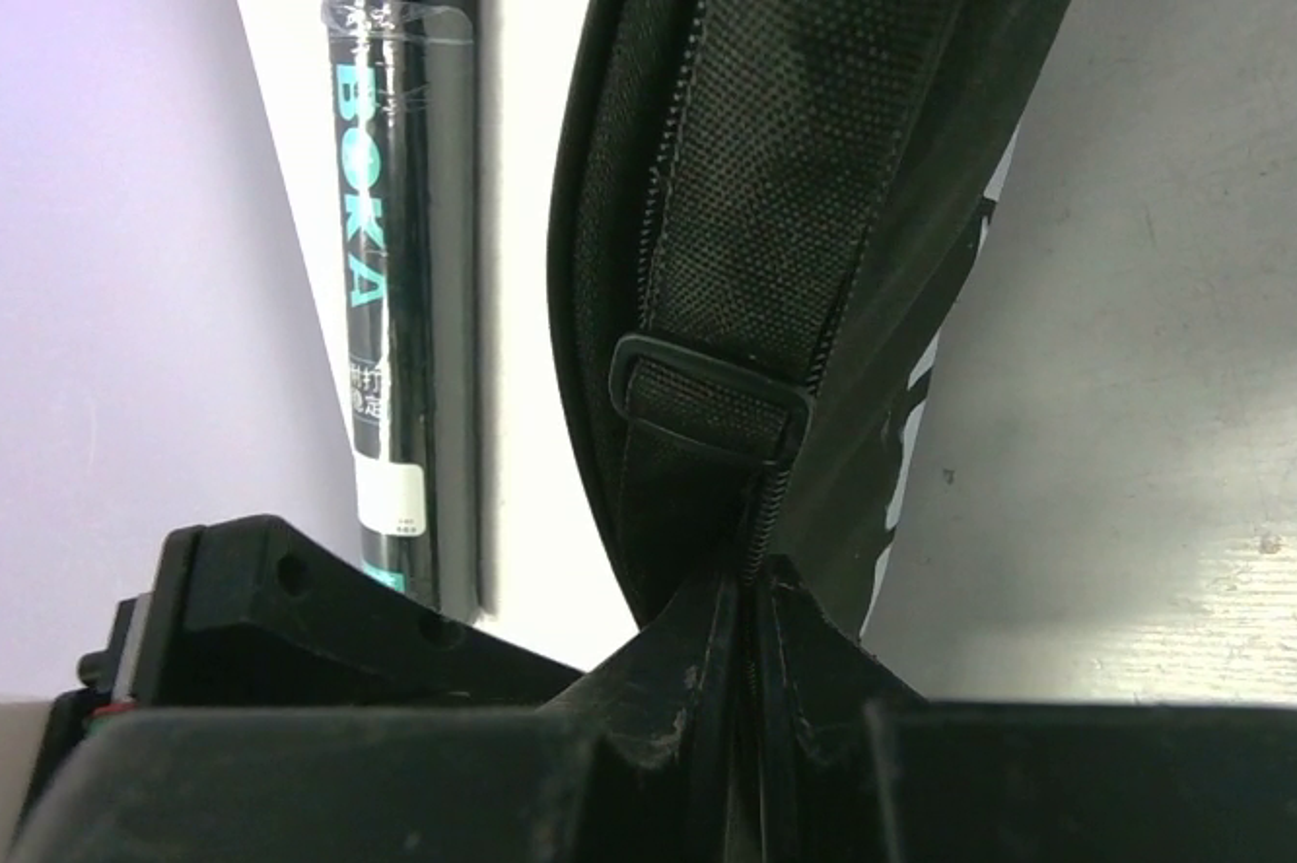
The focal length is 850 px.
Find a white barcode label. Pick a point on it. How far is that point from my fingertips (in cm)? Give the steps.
Where the fingertips would meet: at (744, 568), depth ≈ 14.9 cm
White barcode label: at (393, 514), depth ≈ 46.3 cm
Forward = object depth - fingertip depth = 46.3 - 14.9 = 31.4 cm
Right of the fingertips ≈ -19.9 cm
Down from the fingertips ≈ 0.9 cm
Total distance = √(forward² + right² + down²) = √(31.4² + (-19.9)² + 0.9²) = 37.2 cm
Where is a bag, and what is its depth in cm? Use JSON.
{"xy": [788, 131], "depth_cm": 9.7}
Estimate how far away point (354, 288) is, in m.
0.423
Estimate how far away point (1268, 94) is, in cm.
19.1
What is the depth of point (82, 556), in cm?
56.7
